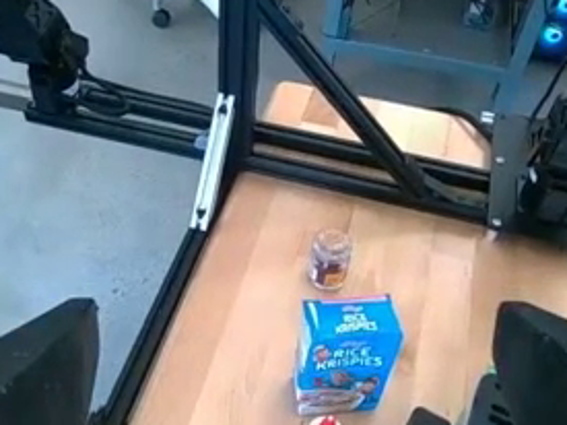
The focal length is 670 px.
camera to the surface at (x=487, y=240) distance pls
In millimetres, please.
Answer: Depth: 771 mm.
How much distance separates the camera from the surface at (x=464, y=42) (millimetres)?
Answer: It's 2178 mm away.
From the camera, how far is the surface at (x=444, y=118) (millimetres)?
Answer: Approximately 912 mm.
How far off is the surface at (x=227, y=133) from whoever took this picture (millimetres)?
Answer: I'd estimate 747 mm.
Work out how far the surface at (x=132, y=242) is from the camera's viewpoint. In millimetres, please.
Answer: About 1796 mm from the camera.
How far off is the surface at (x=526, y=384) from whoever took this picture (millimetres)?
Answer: 99 mm or so.
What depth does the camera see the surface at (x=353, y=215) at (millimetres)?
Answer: Around 783 mm.
